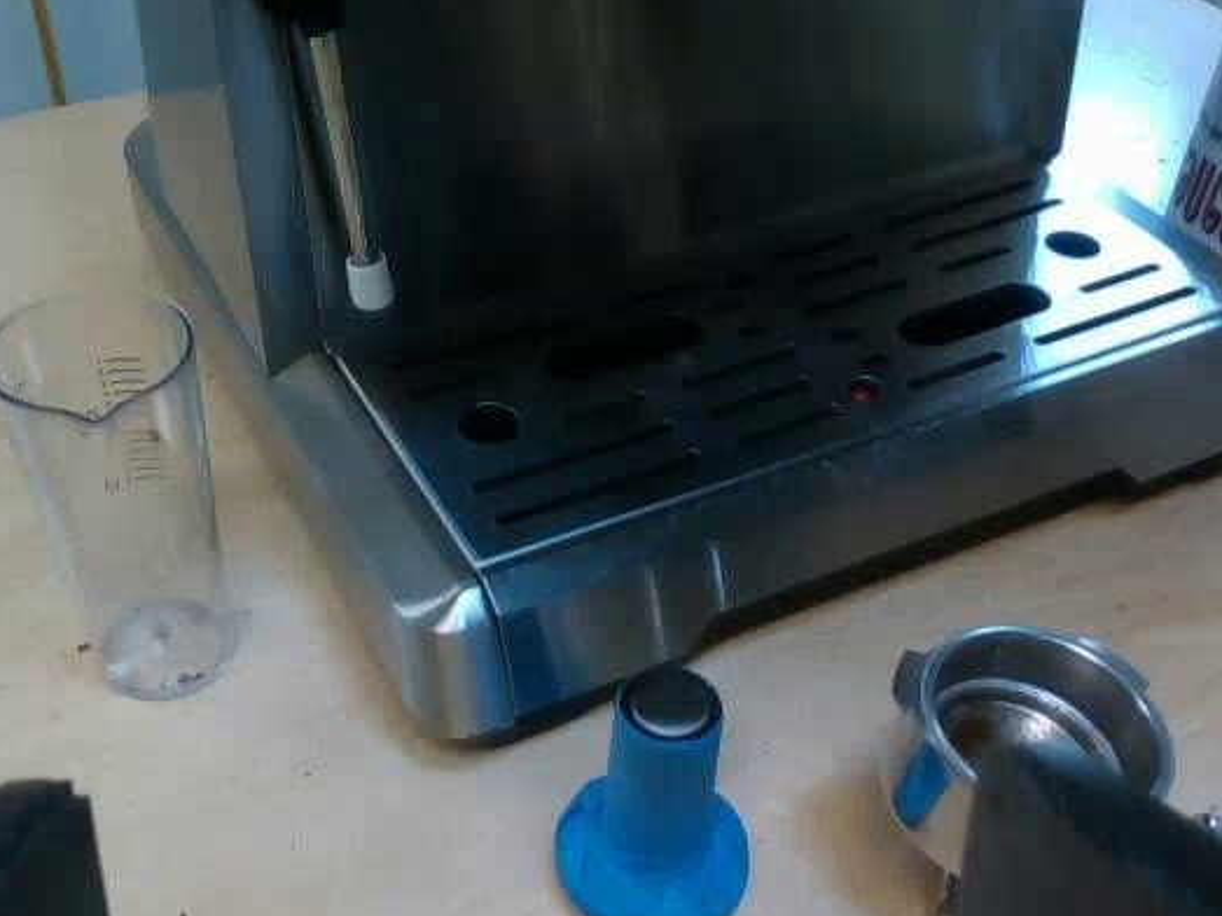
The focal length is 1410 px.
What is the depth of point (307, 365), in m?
0.448
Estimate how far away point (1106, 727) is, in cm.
34.8
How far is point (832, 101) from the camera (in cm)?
48.0
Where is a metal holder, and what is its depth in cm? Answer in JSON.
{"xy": [1033, 697], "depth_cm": 35.7}
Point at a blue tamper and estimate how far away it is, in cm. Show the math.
Position in the image: (653, 823)
Endpoints: (564, 808), (737, 808)
Apparent size = 737 − 564 = 173 px
True size ≈ 4.5 cm
Depth = focal length × true size / apparent size = 1410 × 4.5 / 173 = 36.7 cm
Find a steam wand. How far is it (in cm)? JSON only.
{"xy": [349, 164], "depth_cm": 39.7}
